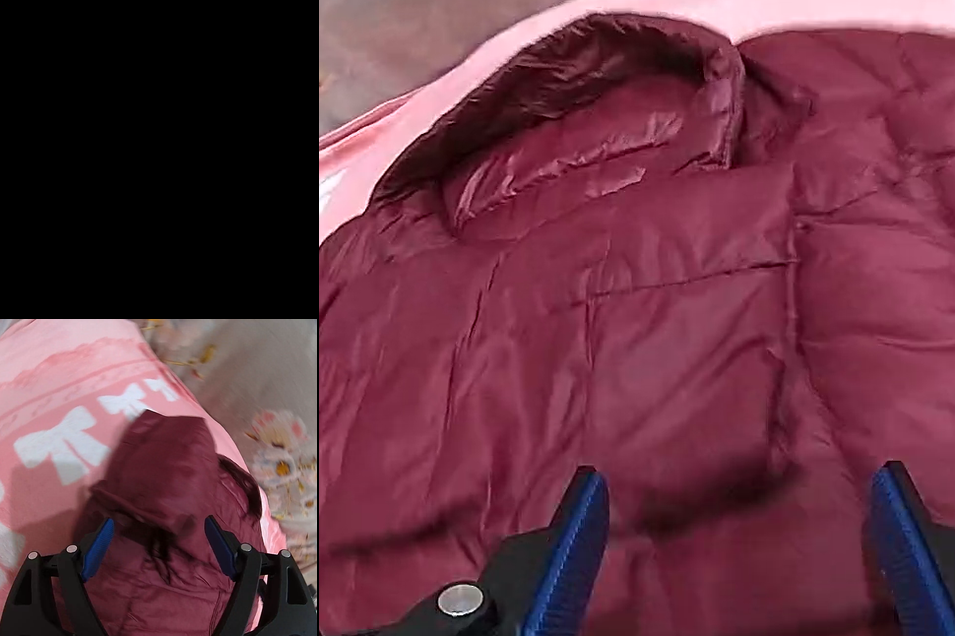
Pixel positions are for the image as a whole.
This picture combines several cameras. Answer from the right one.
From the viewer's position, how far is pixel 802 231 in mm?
194

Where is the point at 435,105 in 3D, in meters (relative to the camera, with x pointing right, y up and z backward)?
(-0.169, 0.170, -0.458)

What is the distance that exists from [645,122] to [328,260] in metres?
0.24

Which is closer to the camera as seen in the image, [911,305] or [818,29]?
[911,305]

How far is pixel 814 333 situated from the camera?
0.558 feet

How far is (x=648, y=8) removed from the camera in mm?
387

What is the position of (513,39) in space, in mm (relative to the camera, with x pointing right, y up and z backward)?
(-104, 217, -441)

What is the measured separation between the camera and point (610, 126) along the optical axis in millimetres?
309

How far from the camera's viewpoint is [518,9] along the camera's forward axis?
44.5 cm

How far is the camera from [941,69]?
22.7cm

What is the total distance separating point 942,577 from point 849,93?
0.22 m

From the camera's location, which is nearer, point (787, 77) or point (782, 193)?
point (782, 193)

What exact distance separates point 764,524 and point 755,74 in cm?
20.6

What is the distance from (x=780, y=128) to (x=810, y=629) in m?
0.20

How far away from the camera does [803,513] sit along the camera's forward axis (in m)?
0.14

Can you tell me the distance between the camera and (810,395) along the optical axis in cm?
15.9

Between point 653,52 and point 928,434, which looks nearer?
point 928,434
